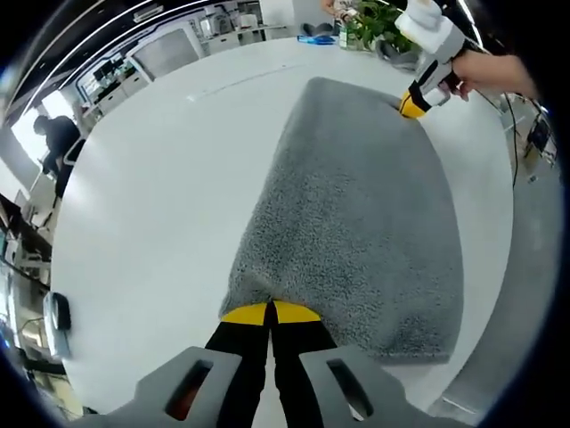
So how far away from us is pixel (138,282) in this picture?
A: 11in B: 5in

B

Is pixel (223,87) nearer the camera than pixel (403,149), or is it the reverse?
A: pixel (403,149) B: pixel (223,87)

A

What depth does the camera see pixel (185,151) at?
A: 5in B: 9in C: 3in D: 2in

B

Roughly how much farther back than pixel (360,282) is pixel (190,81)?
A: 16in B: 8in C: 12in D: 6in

C

